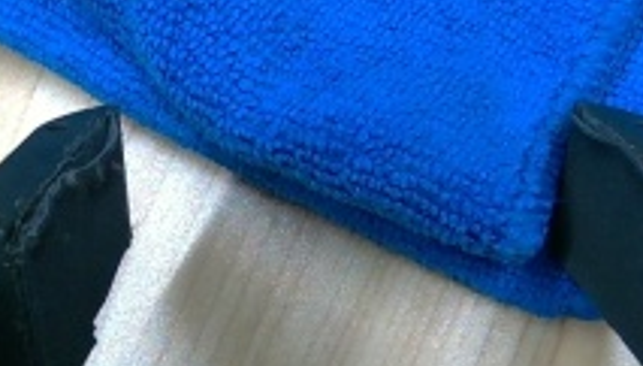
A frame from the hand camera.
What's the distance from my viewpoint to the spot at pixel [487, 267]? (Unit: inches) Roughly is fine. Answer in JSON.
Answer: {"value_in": 4}
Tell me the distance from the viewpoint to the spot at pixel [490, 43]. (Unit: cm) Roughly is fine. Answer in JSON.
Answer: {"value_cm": 10}
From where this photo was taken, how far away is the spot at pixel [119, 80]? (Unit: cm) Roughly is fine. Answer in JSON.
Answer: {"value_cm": 12}
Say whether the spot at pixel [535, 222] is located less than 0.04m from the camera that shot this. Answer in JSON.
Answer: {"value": false}
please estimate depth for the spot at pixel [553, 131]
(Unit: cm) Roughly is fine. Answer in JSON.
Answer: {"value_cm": 9}
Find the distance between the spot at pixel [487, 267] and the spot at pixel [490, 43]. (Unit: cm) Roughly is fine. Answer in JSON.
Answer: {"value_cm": 3}
